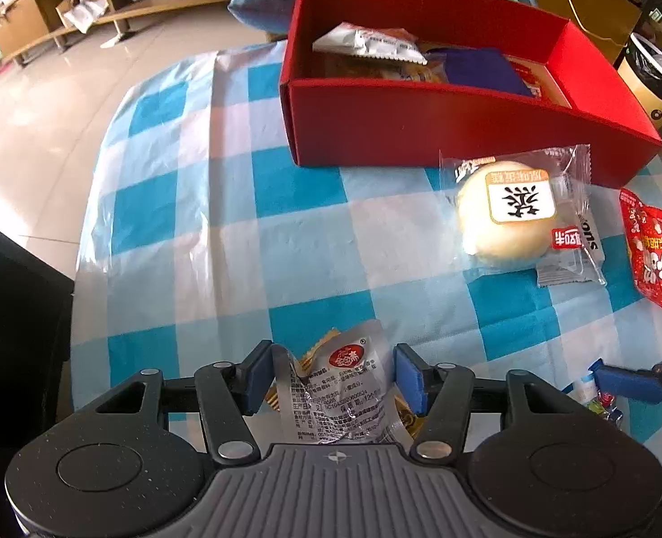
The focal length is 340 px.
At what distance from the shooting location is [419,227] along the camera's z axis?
19.2 cm

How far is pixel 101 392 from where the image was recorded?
0.16 meters

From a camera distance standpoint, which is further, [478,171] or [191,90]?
[191,90]

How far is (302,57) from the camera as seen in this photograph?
0.18 metres

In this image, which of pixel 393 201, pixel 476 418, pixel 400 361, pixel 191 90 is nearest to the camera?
pixel 400 361

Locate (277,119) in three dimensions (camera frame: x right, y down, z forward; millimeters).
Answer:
(-39, -108, 225)

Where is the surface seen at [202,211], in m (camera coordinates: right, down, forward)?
(-0.080, -0.036, 0.198)

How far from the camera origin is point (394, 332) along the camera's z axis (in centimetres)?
17.1

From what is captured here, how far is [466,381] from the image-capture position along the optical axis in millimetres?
90

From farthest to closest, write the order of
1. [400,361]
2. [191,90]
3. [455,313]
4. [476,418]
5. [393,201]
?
[191,90]
[393,201]
[455,313]
[476,418]
[400,361]

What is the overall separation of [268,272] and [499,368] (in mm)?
139

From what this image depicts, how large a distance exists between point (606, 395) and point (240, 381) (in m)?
0.20

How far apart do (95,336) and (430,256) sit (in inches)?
8.46

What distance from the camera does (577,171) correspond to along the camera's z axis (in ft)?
0.48

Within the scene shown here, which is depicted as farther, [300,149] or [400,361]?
[300,149]

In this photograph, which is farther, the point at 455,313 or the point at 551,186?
the point at 455,313

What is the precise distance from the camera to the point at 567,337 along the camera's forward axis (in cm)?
16.6

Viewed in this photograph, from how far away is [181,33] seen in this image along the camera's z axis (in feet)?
2.40

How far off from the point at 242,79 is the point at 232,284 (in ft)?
0.60

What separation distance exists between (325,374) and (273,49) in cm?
28.7

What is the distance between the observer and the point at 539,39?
242 mm

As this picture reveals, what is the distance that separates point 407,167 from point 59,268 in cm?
60.2

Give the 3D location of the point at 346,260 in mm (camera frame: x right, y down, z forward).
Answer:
(9, -5, 185)
